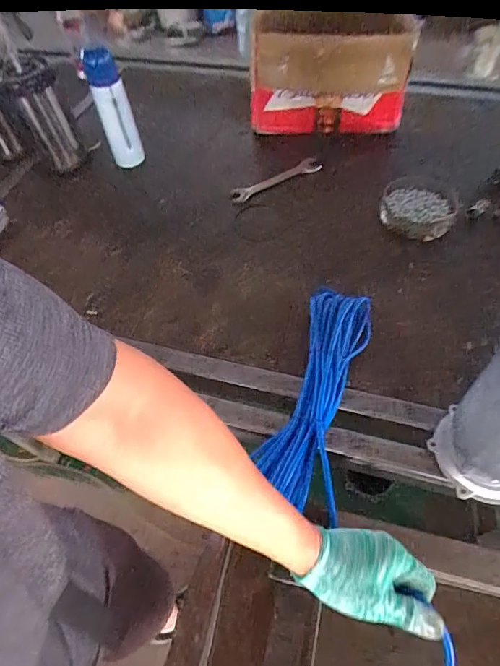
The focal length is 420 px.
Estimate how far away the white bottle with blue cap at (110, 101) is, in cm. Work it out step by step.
Edge pixels: (94, 47), (134, 168)
Actual size ~ 27.7 cm
Size in pixels = sqrt((134 - 94)**2 + (168 - 47)**2) = 127 px
Distance from the camera = focal length * actual size / size in pixels = 420 * 27.7 / 127 = 91.6 cm
